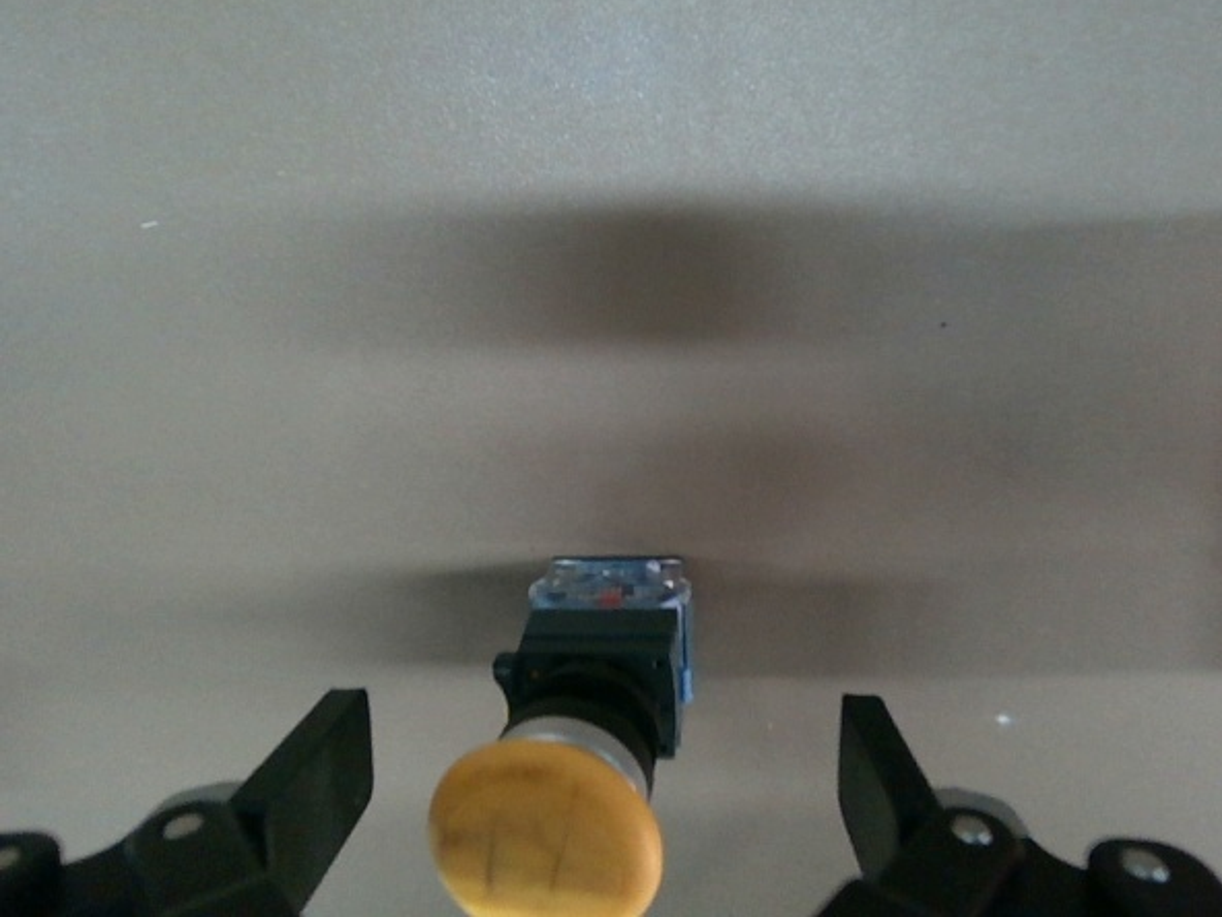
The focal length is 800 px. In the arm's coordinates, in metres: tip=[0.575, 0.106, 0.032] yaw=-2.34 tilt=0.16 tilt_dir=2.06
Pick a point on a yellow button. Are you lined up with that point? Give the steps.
Yellow button: at (545, 825)
Going straight down, the gripper lands at: (613, 715)
Offset right in the image: about -0.005 m
Offset up in the image: about 0.010 m, ignoring height (the point only appears below the landing spot because of the viewpoint)
Image right, in the arm's axes = (cos(yaw), sin(yaw)) = (cos(-2.34), sin(-2.34)) = (-0.696, -0.718)
Image up, in the arm's axes = (-sin(yaw), cos(yaw)) = (0.718, -0.696)
Move = offset right * image right + offset up * image up = -0.005 * (-0.696, -0.718) + 0.010 * (0.718, -0.696) = (0.011, -0.003) m
New position = tip + move = (0.575, 0.106) + (0.011, -0.003) = (0.586, 0.103) m
Distance to move = sqrt(0.011^2 + (-0.003)^2) = 0.011 m
Lined up (within 0.02 m)? 0.011 < 0.02, so yes
